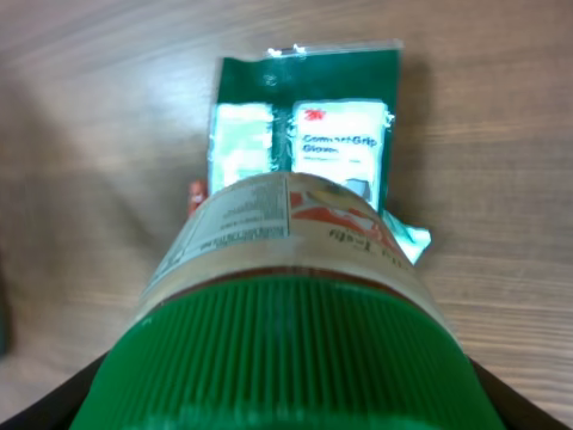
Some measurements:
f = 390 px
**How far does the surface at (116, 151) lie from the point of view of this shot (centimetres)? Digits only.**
39.9

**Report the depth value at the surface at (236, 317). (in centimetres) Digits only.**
6.1

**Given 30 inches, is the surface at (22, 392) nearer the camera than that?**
Yep

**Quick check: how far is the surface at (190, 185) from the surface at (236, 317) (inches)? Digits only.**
12.7

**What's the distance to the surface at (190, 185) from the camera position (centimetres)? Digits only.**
37.0

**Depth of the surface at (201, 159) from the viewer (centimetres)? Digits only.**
36.1

